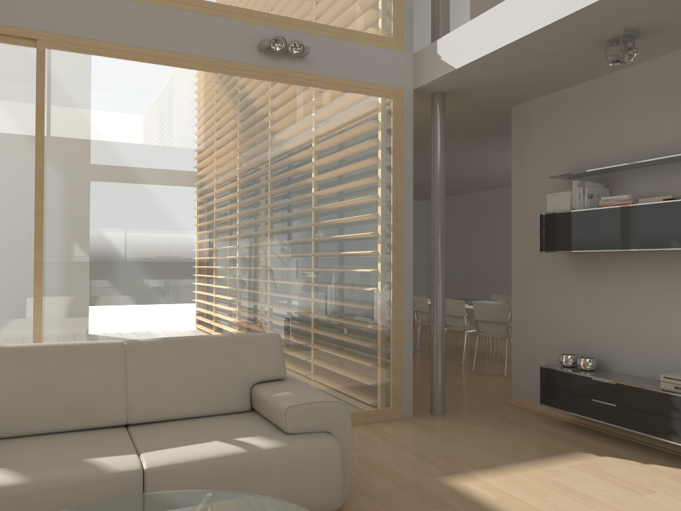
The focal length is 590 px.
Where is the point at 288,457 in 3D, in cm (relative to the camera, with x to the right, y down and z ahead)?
(-24, 93, 271)

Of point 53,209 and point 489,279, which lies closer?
point 53,209

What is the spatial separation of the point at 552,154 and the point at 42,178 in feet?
12.7

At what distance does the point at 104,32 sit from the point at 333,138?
1739 millimetres

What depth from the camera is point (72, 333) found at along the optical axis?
12.3 feet

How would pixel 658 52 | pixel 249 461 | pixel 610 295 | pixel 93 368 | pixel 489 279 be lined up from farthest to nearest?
pixel 489 279 → pixel 610 295 → pixel 658 52 → pixel 93 368 → pixel 249 461

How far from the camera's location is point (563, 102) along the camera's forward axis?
4.86m

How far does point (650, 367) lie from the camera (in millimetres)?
4130

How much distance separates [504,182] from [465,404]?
5977mm

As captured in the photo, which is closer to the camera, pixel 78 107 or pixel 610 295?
pixel 78 107

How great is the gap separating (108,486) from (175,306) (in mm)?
1770

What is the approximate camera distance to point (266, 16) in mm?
4333

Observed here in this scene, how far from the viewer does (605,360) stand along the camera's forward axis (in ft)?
14.7

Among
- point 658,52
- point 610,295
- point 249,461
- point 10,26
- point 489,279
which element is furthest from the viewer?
point 489,279

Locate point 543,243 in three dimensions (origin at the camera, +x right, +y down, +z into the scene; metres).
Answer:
(1.60, -0.10, 4.65)

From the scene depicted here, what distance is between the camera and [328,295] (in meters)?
4.53

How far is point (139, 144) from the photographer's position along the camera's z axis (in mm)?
3936

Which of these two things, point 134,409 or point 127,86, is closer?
point 134,409

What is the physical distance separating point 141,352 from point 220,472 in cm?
90

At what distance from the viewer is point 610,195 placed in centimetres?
444

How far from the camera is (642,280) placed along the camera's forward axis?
13.8 feet

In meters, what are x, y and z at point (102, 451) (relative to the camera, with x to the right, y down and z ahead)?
(-1.05, 0.86, 2.60)

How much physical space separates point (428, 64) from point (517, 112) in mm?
1139
